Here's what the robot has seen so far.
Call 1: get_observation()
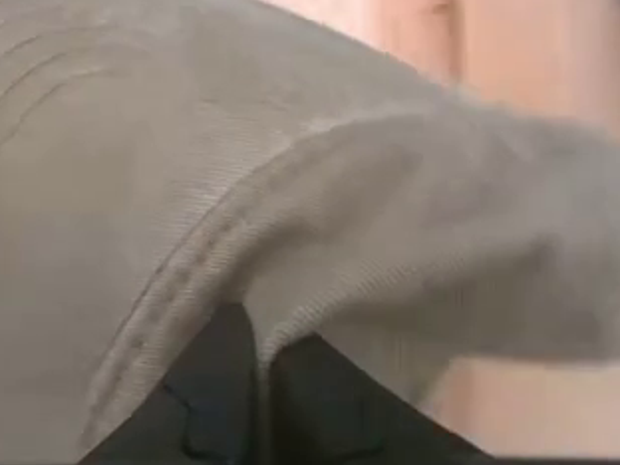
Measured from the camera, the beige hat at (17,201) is 99mm away.
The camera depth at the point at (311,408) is 72mm.
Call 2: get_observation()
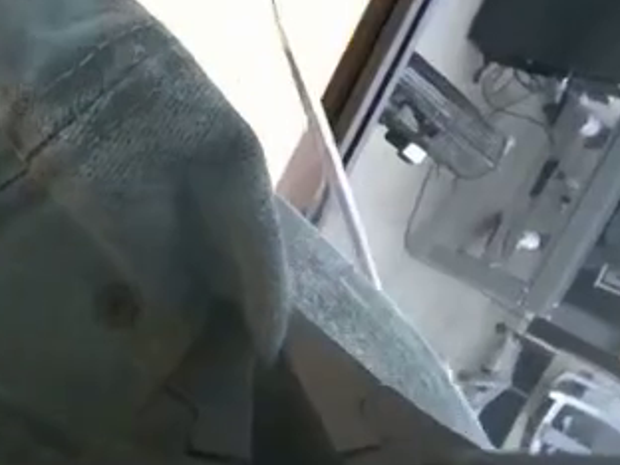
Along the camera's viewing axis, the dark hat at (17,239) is 107mm out.
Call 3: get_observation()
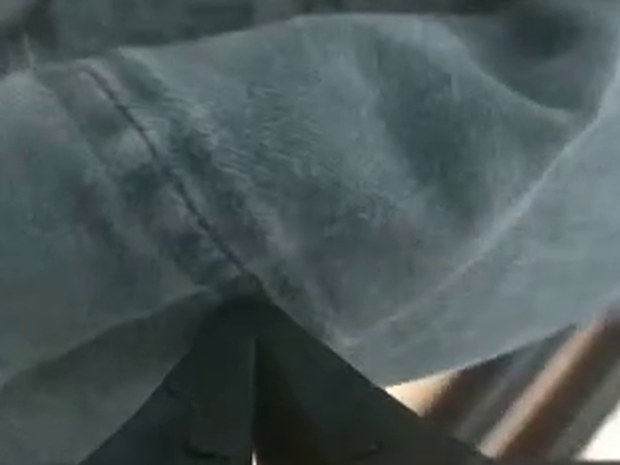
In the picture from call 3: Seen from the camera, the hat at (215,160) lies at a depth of 102mm.
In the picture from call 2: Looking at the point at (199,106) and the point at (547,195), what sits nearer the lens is the point at (199,106).
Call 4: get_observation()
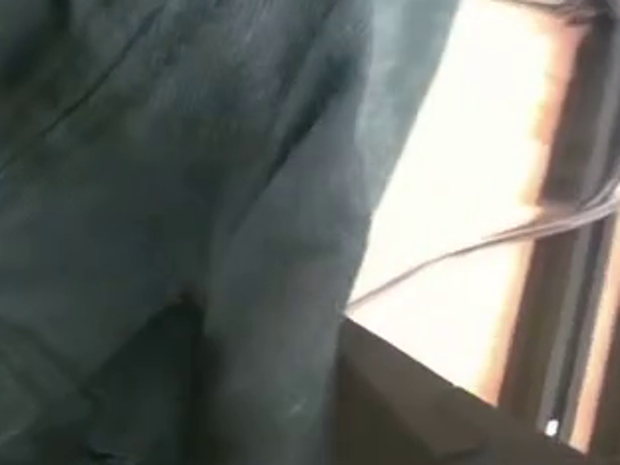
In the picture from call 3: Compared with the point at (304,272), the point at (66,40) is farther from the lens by 64mm.
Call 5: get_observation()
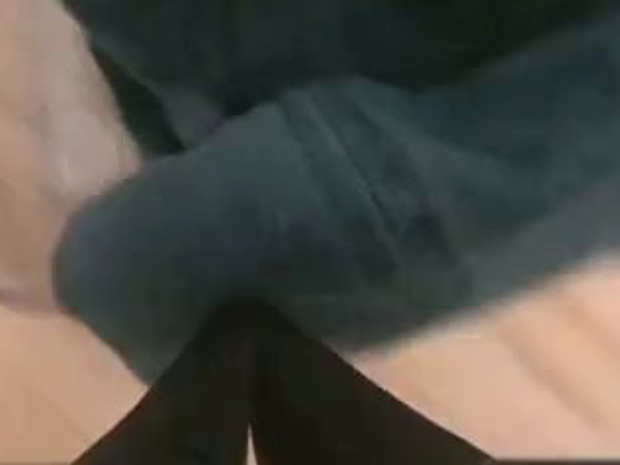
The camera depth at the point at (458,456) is 67mm.
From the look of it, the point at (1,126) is 198mm from the camera.
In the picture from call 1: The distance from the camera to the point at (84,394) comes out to 98mm.
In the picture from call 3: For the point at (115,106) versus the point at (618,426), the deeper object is the point at (618,426).
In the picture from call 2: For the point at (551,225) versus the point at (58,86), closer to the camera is the point at (58,86).
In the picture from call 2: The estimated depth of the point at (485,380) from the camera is 3355mm.
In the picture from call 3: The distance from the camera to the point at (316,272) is 112mm.
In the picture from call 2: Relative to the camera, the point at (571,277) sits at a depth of 2179mm.
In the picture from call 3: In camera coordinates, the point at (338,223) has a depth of 112mm.
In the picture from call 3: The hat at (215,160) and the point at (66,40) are 101mm apart.
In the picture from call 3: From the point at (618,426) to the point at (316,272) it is 285mm.
